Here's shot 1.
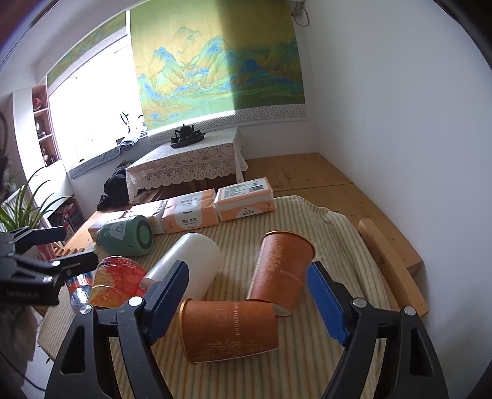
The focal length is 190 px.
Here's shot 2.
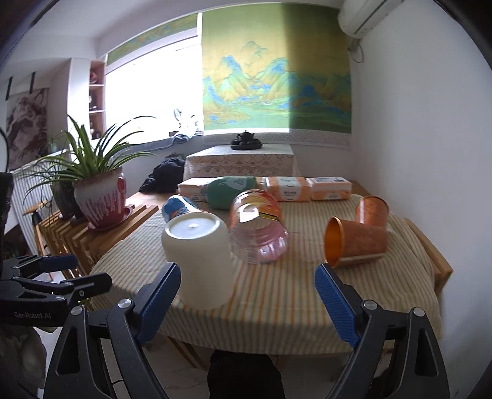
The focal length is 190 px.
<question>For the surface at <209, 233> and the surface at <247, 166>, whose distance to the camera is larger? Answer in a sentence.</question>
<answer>Looking at the surface at <209, 233> and the surface at <247, 166>, the one further back is the surface at <247, 166>.</answer>
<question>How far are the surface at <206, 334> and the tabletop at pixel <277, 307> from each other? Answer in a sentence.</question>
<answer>The surface at <206, 334> and the tabletop at pixel <277, 307> sit about 0.103 m from each other.</answer>
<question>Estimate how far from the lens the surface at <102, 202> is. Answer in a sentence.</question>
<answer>The z-distance from the camera to the surface at <102, 202> is 0.362 m.</answer>
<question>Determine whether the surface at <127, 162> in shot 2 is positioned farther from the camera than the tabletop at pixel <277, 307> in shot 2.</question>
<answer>Yes.</answer>
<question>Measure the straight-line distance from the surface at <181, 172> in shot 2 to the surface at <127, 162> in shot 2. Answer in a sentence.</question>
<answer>The direct distance between the surface at <181, 172> in shot 2 and the surface at <127, 162> in shot 2 works out to 1.285 m.</answer>
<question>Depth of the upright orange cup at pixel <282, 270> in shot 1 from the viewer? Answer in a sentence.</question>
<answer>The upright orange cup at pixel <282, 270> in shot 1 sits 0.190 m from the camera.</answer>
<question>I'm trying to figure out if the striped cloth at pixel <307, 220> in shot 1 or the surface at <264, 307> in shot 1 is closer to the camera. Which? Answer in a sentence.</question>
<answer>Comparing the striped cloth at pixel <307, 220> in shot 1 and the surface at <264, 307> in shot 1, the smaller distance from the camera belongs to the surface at <264, 307> in shot 1.</answer>
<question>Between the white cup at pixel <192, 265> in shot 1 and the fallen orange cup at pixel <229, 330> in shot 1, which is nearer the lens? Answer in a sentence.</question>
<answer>Between the fallen orange cup at pixel <229, 330> in shot 1 and the white cup at pixel <192, 265> in shot 1, the one more in the foreground is the fallen orange cup.</answer>
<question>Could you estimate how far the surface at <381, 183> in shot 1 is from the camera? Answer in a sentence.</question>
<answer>In camera coordinates, the surface at <381, 183> in shot 1 has a depth of 0.787 m.</answer>
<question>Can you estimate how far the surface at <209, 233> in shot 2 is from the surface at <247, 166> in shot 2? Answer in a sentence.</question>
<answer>The distance separating the surface at <247, 166> in shot 2 and the surface at <209, 233> in shot 2 is roughly 1.032 m.</answer>
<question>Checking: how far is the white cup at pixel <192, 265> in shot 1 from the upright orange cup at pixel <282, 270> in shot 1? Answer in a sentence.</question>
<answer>The direct distance between the white cup at pixel <192, 265> in shot 1 and the upright orange cup at pixel <282, 270> in shot 1 works out to 0.105 m.</answer>
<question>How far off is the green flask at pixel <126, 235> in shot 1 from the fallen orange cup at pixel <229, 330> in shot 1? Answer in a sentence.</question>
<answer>Measured point to point, the fallen orange cup at pixel <229, 330> in shot 1 and the green flask at pixel <126, 235> in shot 1 are 0.252 m apart.</answer>
